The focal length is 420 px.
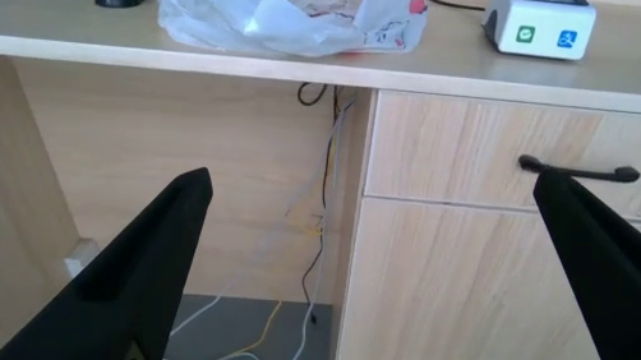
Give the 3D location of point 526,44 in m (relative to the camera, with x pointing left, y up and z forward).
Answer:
(-0.225, 0.148, 0.445)

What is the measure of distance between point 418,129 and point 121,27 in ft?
1.061

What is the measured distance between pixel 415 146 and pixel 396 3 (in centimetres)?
16.3

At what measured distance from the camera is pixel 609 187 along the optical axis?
45.6cm

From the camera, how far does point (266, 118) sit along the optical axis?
910 millimetres

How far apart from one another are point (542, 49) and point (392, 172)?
212 mm

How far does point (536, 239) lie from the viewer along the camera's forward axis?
1.663 feet

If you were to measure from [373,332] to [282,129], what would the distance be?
48.9 cm

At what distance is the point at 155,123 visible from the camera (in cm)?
94.8

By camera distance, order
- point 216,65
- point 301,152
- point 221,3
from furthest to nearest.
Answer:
point 301,152 → point 216,65 → point 221,3

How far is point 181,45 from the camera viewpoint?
1.348ft

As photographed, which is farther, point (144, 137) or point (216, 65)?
point (144, 137)

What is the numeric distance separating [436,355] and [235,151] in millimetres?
609

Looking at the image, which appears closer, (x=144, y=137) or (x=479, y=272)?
(x=479, y=272)

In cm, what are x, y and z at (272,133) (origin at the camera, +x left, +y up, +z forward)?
(10.4, 10.1, 93.2)

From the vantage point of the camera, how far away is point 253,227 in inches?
43.21

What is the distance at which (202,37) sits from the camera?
0.396 m

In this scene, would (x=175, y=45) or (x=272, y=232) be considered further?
(x=272, y=232)

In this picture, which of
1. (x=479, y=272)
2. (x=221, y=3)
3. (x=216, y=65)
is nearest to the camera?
(x=221, y=3)

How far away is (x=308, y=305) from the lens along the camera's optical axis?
1.207 m

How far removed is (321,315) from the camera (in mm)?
1175

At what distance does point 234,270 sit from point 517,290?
832 millimetres

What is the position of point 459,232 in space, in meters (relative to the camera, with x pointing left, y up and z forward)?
(-0.173, -0.067, 0.507)
